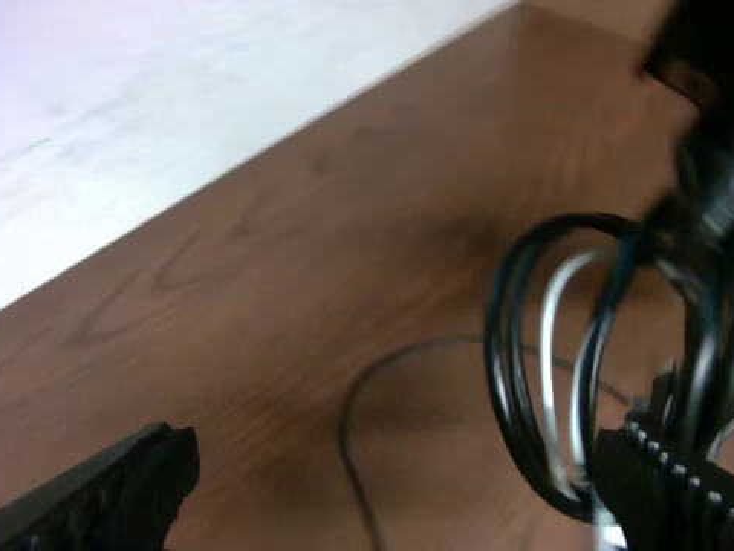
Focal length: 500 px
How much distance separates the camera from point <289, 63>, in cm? approx. 63.9 cm
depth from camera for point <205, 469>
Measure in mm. approx. 418 mm
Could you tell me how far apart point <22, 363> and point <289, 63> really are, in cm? approx. 44.9 cm
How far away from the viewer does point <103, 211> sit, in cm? approx. 57.5 cm
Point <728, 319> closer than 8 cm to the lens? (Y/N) N
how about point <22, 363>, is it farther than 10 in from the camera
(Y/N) Y
